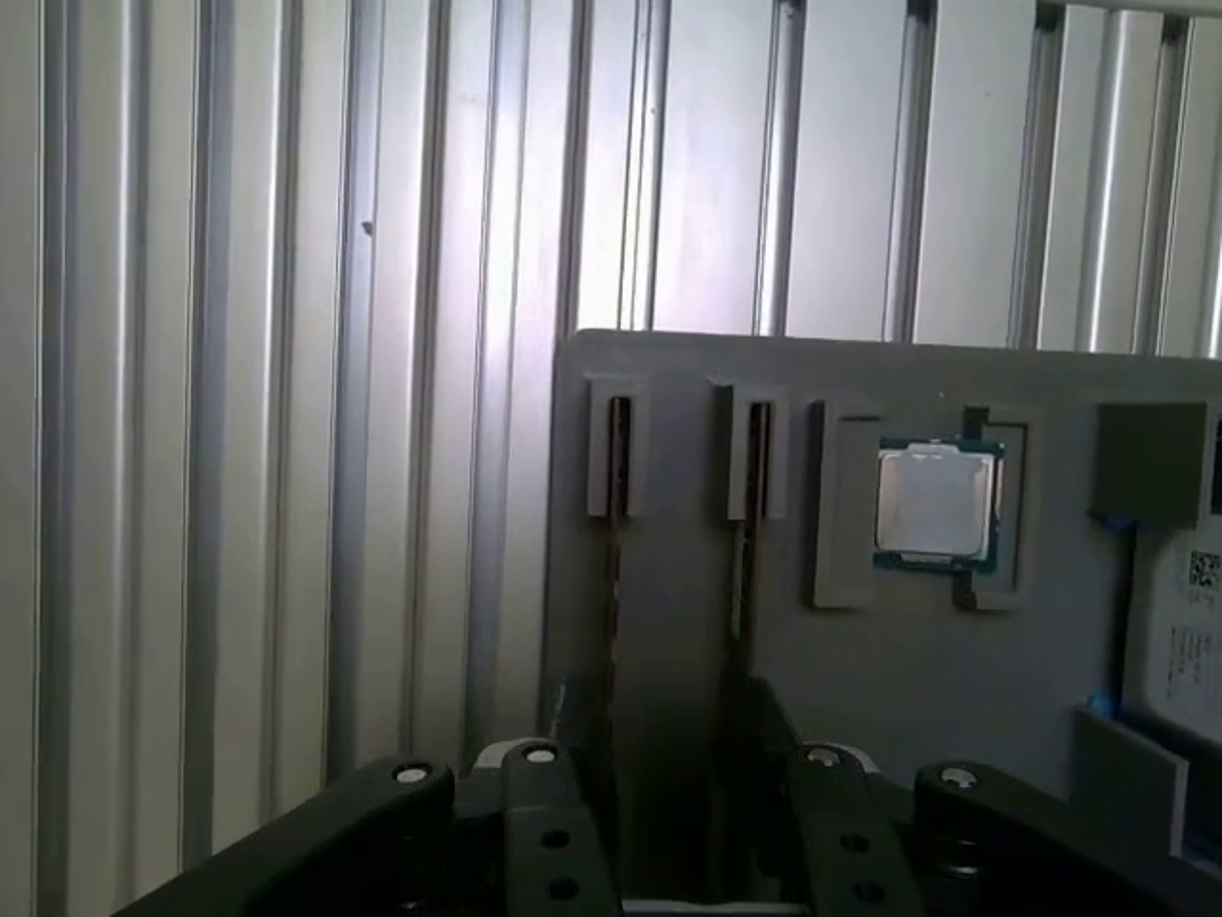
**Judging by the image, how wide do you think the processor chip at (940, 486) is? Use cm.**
3.2 cm.

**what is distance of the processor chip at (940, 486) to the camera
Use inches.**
8.3 in.

